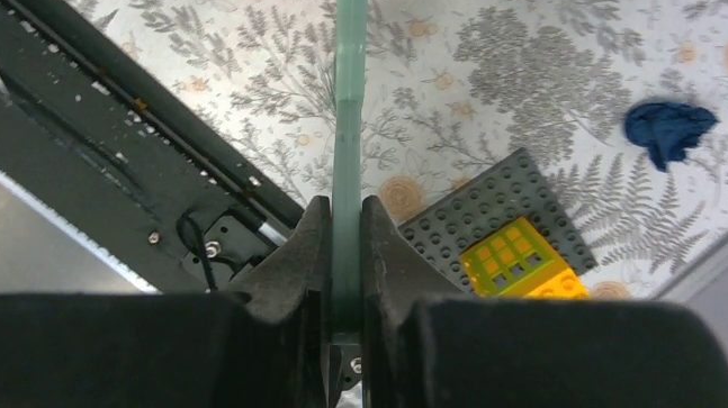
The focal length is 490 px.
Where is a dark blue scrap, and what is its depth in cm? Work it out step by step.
Position in the image: (665, 126)
Opposite edges: (647, 103), (692, 148)
Size in pixels = sqrt((692 - 647)^2 + (148 - 103)^2) = 64 px
Real size ≈ 5.3 cm
Depth = focal length * real size / size in pixels = 490 * 5.3 / 64 = 40.6 cm
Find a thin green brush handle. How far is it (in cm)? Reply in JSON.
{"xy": [347, 208], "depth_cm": 12.0}
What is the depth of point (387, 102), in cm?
40.0
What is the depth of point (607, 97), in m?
0.395
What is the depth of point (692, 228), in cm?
42.2
